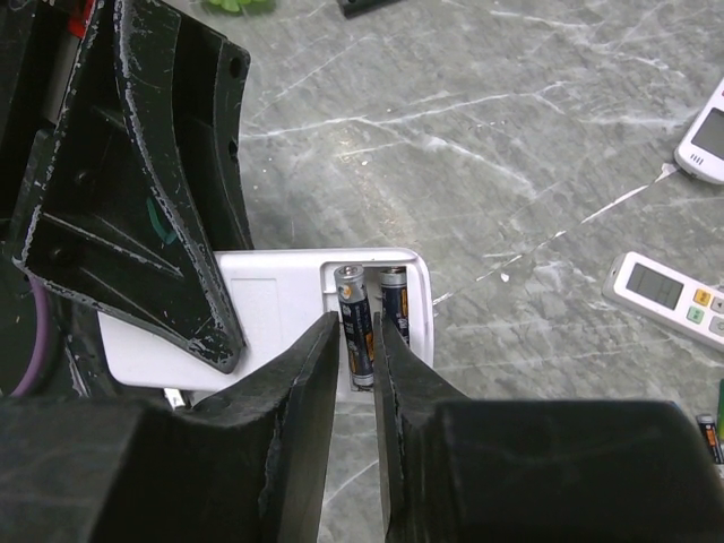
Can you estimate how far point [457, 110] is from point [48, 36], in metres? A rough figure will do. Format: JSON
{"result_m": 0.29}
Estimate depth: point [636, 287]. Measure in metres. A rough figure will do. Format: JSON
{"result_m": 0.32}
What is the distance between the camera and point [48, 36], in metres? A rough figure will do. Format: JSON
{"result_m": 0.13}
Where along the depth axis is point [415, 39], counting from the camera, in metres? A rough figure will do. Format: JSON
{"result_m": 0.38}
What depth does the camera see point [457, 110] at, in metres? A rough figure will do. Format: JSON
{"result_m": 0.37}
